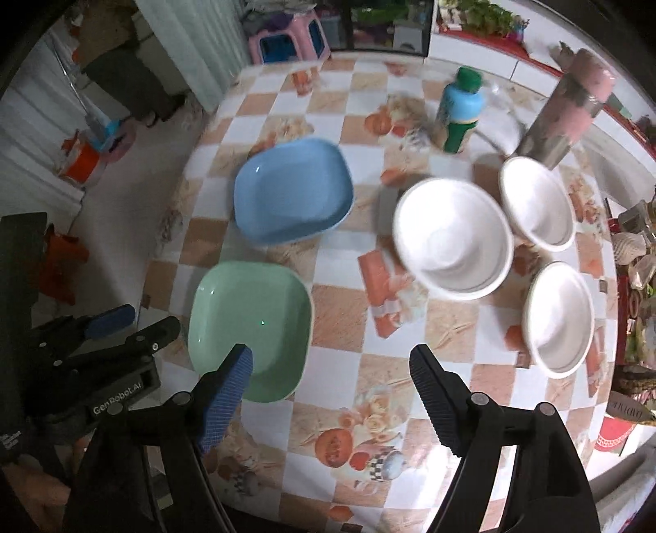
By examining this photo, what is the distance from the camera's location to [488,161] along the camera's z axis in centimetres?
28.2

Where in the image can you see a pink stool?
(286, 41)

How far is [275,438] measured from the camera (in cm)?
24.2

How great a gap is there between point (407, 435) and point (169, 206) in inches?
17.44

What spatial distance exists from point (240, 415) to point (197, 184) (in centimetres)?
32.1

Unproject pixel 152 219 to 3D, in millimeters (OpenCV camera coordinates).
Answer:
(-885, -301, 1000)

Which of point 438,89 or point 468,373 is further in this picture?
point 438,89

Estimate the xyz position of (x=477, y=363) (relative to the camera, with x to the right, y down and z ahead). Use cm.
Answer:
(16.2, 9.2, 23.5)

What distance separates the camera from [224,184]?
315 millimetres

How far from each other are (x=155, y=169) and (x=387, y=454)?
1.59 metres

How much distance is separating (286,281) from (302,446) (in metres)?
0.18

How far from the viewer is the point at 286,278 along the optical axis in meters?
0.25

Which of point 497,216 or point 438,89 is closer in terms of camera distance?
point 497,216

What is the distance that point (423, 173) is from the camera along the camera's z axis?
11.36 inches

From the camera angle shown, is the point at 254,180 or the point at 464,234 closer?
the point at 464,234

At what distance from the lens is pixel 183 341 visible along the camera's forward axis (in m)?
0.28

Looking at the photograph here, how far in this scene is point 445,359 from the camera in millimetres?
241

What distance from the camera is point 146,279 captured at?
0.974ft
